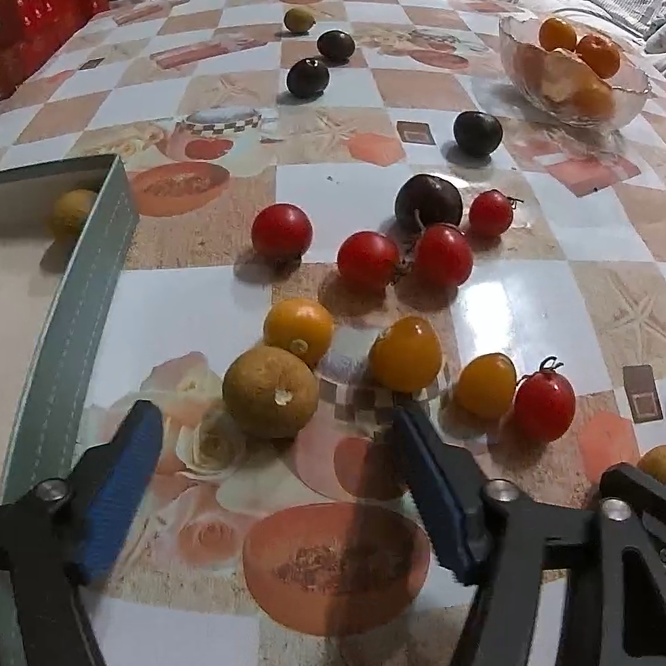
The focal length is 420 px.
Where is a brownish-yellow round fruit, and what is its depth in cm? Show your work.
Location: (270, 393)
Opposite edges: (222, 392), (317, 392)
Apparent span = 317 - 222 = 95 px
Physical span ~ 2.6 cm
Depth = focal length * physical span / apparent span = 420 * 2.6 / 95 = 11.5 cm
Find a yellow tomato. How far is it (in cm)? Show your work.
Location: (297, 325)
Opposite edges: (269, 311), (330, 343)
Apparent span = sqrt((330 - 269)**2 + (343 - 311)**2) = 69 px
Physical span ~ 2.1 cm
Depth = focal length * physical span / apparent span = 420 * 2.1 / 69 = 12.8 cm
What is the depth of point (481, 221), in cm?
15.5
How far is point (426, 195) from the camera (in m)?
0.149
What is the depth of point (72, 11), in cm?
181.3
